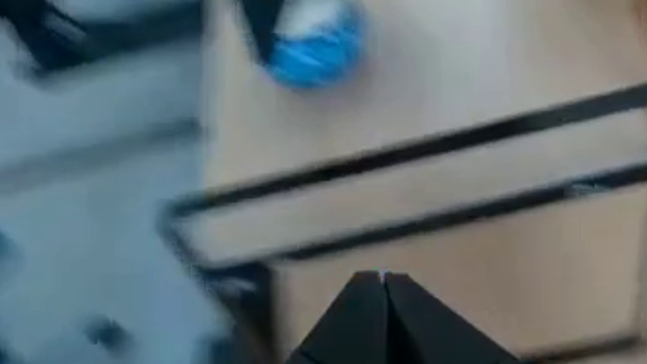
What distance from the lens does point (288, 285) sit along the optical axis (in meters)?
0.44

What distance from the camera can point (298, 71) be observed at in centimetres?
32.2

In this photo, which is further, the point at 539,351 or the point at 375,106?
the point at 539,351

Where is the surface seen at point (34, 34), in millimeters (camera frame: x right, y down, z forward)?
(-305, -156, 667)

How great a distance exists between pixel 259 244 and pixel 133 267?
1.45 m

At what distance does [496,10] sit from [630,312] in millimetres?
186

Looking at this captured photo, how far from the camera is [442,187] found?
26.3 cm

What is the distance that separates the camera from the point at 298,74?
32.3cm

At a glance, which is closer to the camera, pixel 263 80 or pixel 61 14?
pixel 263 80

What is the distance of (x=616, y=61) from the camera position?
19.61 inches

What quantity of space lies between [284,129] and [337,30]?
0.183 feet

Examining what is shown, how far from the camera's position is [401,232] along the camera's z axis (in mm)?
259

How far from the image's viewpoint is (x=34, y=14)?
652 millimetres

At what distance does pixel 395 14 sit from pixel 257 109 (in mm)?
98

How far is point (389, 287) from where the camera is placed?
9.8 cm

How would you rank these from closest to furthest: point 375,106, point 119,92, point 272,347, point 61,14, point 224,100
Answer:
point 375,106
point 224,100
point 272,347
point 61,14
point 119,92

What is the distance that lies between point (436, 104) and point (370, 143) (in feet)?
0.12

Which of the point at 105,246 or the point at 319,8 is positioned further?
the point at 105,246

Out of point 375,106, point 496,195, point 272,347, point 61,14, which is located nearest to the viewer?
point 496,195

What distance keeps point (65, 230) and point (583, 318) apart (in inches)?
66.28

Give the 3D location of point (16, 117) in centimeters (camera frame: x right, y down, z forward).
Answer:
(-111.9, -23.3, 230.3)

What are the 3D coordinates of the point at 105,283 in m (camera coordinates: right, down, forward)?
(-0.557, 0.259, 1.611)

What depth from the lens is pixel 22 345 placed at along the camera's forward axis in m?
1.54
